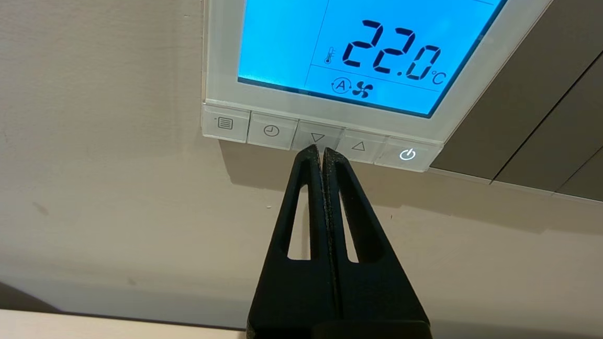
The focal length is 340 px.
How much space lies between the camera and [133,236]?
20.2 cm

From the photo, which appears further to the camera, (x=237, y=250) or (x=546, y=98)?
(x=237, y=250)

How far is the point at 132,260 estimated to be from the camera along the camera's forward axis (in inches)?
8.87

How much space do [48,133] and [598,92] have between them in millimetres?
208

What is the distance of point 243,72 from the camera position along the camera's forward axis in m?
0.104

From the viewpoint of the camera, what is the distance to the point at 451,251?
21.0 cm

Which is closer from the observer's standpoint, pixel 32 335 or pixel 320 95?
pixel 320 95

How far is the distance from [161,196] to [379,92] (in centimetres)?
12.3

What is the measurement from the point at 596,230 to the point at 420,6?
0.607 ft

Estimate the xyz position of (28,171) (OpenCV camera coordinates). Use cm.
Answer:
(-13.4, 0.1, 16.1)

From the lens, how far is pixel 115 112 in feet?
0.441

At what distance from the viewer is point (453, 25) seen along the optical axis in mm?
93

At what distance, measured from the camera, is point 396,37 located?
96 millimetres

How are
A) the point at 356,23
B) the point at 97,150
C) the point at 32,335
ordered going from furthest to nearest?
the point at 32,335, the point at 97,150, the point at 356,23

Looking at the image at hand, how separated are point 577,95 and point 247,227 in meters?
0.156

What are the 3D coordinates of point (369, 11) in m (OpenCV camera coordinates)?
(0.018, -0.042, 0.091)

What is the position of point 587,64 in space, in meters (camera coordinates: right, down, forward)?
(0.087, -0.032, 0.105)

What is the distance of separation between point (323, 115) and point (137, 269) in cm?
19.2

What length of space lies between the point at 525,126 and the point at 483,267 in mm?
136

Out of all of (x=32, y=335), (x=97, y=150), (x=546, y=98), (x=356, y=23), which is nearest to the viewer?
(x=356, y=23)

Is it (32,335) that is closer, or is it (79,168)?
(79,168)

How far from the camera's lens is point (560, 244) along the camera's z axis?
20.4 cm

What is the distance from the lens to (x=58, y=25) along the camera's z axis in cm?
10.9
